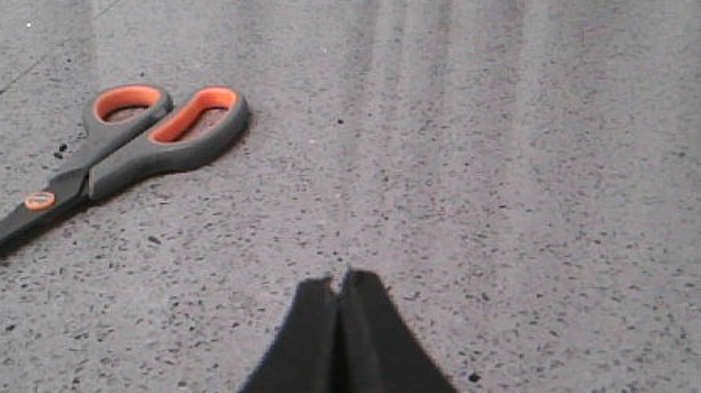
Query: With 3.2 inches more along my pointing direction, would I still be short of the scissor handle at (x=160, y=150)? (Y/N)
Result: Y
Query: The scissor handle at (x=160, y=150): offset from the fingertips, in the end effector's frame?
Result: left: 3 inches / down: 2 inches / forward: 8 inches
